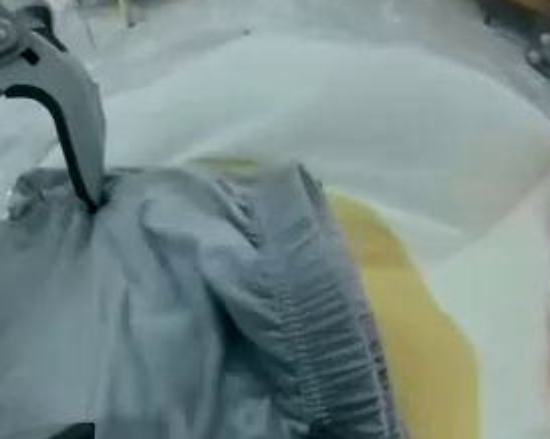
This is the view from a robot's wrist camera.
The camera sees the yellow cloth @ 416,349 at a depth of 15.7 centimeters.
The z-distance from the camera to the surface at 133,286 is 11.4 centimeters.
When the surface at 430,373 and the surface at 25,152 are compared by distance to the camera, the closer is the surface at 430,373.
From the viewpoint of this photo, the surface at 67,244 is 12.9 centimeters away.
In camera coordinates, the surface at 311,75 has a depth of 28.3 centimeters.
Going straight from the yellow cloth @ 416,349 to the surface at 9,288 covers 22.2 centimeters.
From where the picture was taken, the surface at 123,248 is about 12.4 centimeters away.
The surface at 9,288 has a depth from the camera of 11.4 centimeters.
